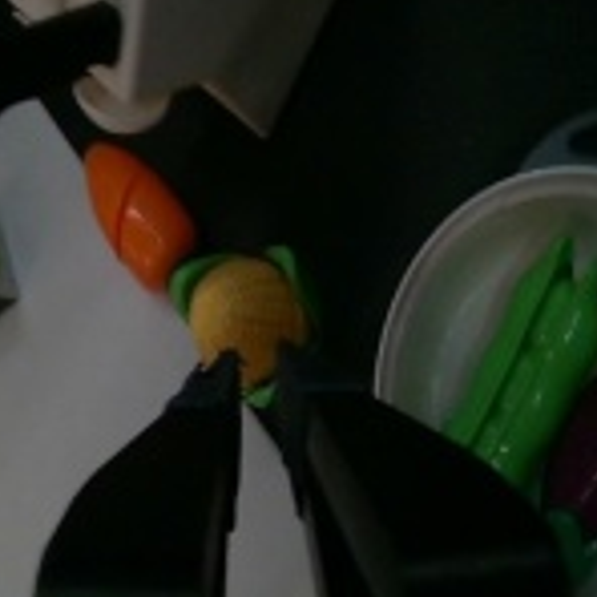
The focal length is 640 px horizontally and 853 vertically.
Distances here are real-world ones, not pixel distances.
| point-to-point distance the point at <82, 586>–the point at <594, 308> | 8 inches. |
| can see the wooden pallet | No. |
| pixel of the green pod | <530, 352> |
